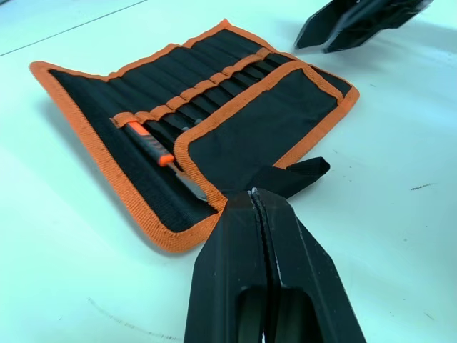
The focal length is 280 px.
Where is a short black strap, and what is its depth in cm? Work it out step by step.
Position in the image: (288, 181)
Edge pixels: (286, 168), (290, 196)
Apparent size = sqrt((290 - 286)**2 + (196 - 168)**2) = 28 px
Actual size ~ 1.6 cm
Distance from the camera = focal length * actual size / apparent size = 280 * 1.6 / 28 = 16.0 cm
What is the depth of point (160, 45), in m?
0.260
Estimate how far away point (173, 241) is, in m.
0.142
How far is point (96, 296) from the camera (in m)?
0.126
